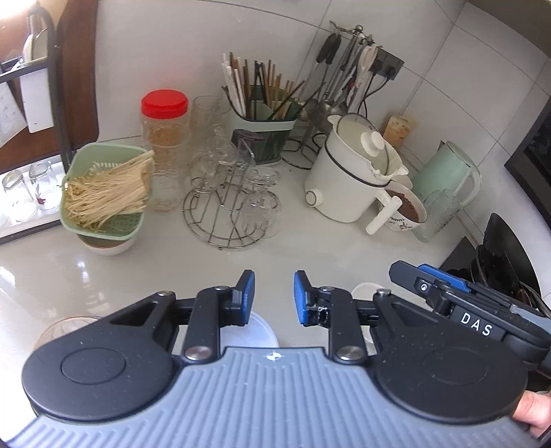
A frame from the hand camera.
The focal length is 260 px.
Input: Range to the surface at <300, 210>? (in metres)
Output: 0.581 m from the camera.
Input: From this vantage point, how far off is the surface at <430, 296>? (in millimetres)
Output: 148 mm, roughly.
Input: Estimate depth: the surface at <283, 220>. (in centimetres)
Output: Estimated at 54.3 cm.
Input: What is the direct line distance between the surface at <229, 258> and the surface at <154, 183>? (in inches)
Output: About 7.3 in, straight-line.
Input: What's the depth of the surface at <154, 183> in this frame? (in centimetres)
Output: The surface at <154, 183> sits about 40.6 cm away.
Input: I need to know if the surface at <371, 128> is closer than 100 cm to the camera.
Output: Yes
